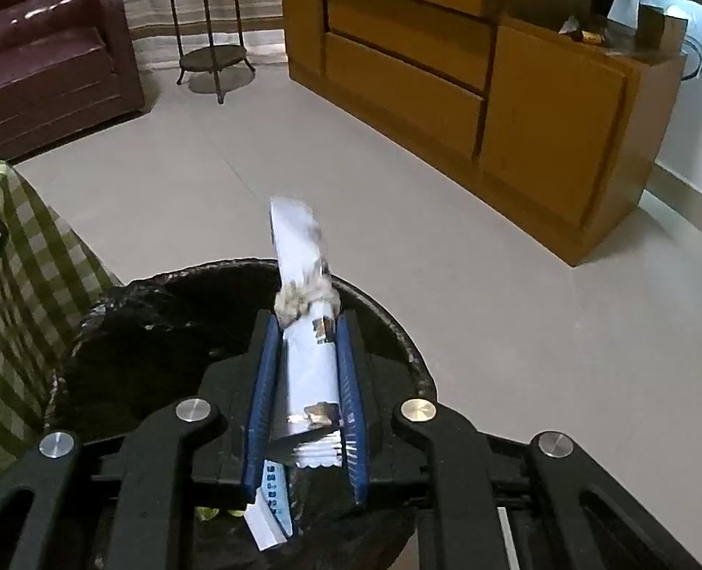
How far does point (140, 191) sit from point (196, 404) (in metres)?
1.294

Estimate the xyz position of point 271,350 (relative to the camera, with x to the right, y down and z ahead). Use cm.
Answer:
(-1.9, 1.6, 10.5)

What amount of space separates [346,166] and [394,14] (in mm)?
458

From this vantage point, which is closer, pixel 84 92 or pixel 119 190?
pixel 119 190

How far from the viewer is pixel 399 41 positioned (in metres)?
1.072

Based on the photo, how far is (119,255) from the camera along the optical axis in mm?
1016

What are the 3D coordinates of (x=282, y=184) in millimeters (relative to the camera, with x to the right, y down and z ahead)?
(-190, -279, 1209)

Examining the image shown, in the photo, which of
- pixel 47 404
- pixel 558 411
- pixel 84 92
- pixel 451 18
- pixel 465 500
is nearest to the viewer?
pixel 465 500

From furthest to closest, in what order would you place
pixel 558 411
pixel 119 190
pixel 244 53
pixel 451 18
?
pixel 244 53 > pixel 119 190 > pixel 451 18 > pixel 558 411

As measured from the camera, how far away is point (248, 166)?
1267mm

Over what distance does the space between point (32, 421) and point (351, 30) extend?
1.336m

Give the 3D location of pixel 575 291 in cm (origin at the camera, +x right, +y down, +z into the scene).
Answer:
(51.3, 3.1, 93.3)

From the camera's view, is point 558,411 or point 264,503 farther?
point 558,411

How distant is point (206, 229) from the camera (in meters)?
1.086

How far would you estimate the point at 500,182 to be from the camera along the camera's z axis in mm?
1051

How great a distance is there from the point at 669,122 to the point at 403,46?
2.782ft

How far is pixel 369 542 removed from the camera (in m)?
0.180

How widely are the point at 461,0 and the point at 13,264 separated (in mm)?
953

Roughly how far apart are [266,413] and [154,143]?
1.528 m

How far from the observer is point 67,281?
0.318m

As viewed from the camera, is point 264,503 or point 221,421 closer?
point 221,421

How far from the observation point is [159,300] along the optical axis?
0.898 feet

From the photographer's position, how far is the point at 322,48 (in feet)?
4.501
